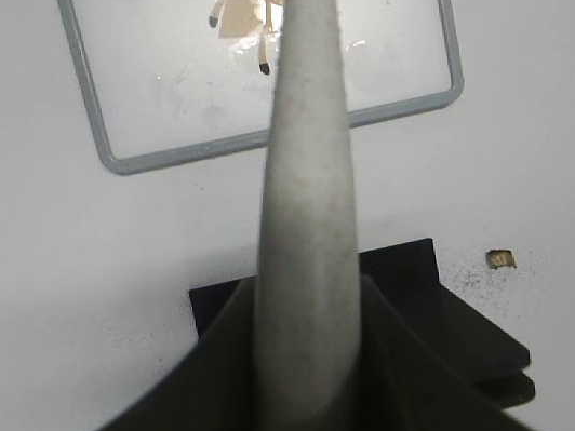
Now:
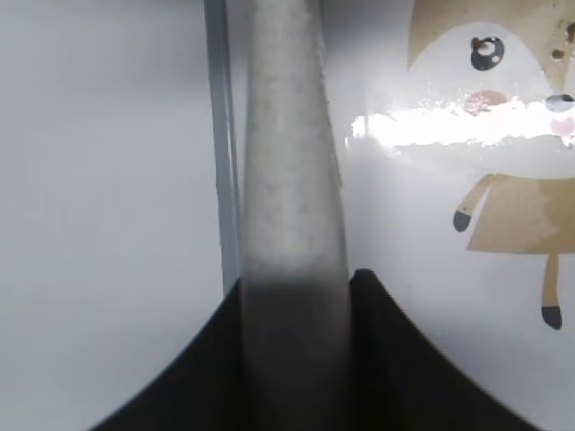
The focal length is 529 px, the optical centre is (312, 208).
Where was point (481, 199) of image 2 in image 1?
[223, 9]
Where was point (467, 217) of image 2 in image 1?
[216, 19]
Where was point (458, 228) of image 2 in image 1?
[212, 26]
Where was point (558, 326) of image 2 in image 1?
[269, 75]
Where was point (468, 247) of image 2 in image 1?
[219, 37]
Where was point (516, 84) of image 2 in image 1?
out of view
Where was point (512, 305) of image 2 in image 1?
[246, 67]
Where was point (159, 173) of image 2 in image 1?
[16, 9]
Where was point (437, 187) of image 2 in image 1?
[198, 4]
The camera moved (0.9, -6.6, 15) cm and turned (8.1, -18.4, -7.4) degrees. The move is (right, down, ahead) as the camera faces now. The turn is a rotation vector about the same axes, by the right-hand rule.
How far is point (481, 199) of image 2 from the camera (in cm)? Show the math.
Match in image 1: (223, 9)
Lens distortion: small
Without the rotation = (223, 9) rotated by (-8.1, 18.4, 7.4) degrees = (415, 92)
Disparity in y = 92 - 199 = -107 px
Pixels from centre = 92 - 208 = -116 px
Depth = (focal length * move down - pixels from centre * move ahead) / disparity = (529 * (-6.6) - (-116) * 15) / (-107) = (-3491.4 - (-1740)) / (-107) = -1751.4 / (-107) = 16.4 cm
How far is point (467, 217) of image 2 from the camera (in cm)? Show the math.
Match in image 1: (216, 19)
Lens distortion: small
Without the rotation = (216, 19) rotated by (-8.1, 18.4, 7.4) degrees = (407, 101)
Disparity in y = 101 - 217 = -116 px
Pixels from centre = 101 - 208 = -107 px
Depth = (focal length * move down - pixels from centre * move ahead) / disparity = (529 * (-6.6) - (-107) * 15) / (-116) = (-3491.4 - (-1605)) / (-116) = -1886.4 / (-116) = 16.3 cm
